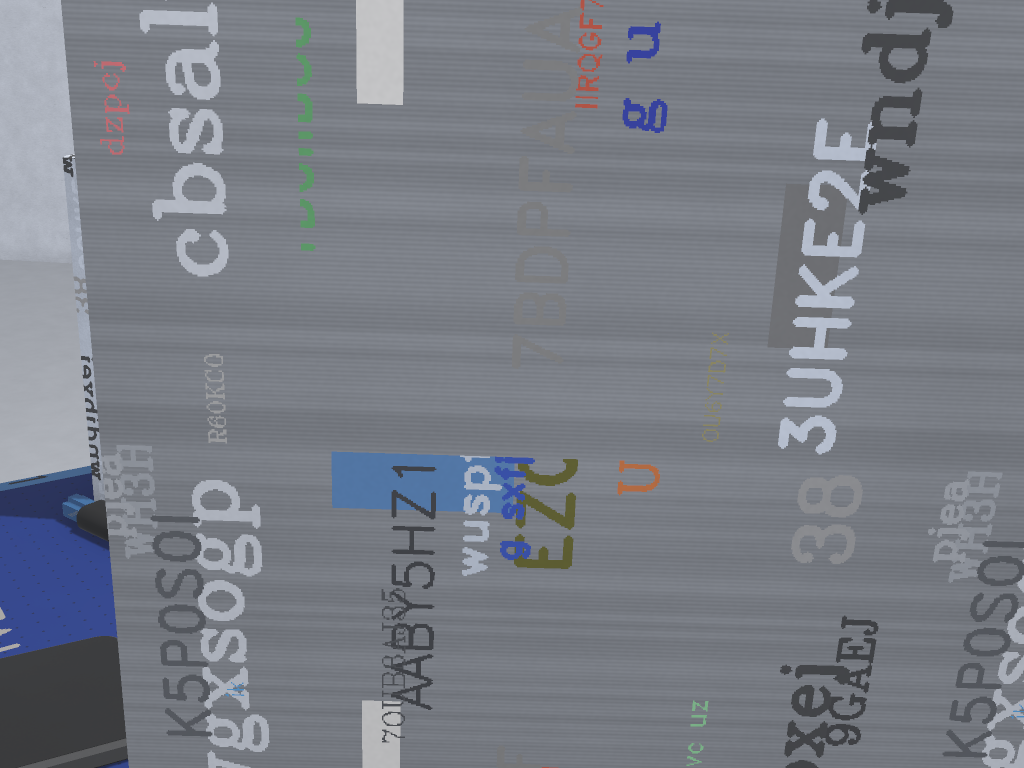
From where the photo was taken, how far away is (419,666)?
0.15 meters

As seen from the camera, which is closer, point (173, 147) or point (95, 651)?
point (173, 147)

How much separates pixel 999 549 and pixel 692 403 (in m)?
0.05

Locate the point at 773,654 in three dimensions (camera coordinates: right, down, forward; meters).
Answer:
(0.035, 0.037, 0.154)

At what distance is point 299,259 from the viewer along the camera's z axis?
0.14 m

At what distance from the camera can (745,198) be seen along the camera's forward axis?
0.438 ft

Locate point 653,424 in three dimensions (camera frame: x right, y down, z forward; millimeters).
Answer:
(18, 5, 143)

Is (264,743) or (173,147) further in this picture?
(264,743)

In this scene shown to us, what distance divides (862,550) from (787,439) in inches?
0.75

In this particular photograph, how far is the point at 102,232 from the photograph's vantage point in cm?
13.5

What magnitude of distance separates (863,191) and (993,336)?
25 millimetres

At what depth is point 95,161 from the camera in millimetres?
132

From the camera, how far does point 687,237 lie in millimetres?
135

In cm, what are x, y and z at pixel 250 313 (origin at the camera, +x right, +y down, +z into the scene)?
(-3.2, -0.9, 13.8)

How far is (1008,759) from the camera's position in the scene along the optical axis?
0.16 metres

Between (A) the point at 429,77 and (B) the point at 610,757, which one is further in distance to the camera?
(B) the point at 610,757

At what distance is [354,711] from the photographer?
156mm

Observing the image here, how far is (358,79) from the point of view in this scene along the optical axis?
0.13 metres

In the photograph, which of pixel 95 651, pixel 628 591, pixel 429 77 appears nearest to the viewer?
pixel 429 77

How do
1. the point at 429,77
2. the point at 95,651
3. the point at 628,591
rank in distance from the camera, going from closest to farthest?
1. the point at 429,77
2. the point at 628,591
3. the point at 95,651

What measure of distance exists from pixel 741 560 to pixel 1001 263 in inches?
1.92

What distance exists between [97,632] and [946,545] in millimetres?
388

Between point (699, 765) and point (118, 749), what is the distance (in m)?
0.28
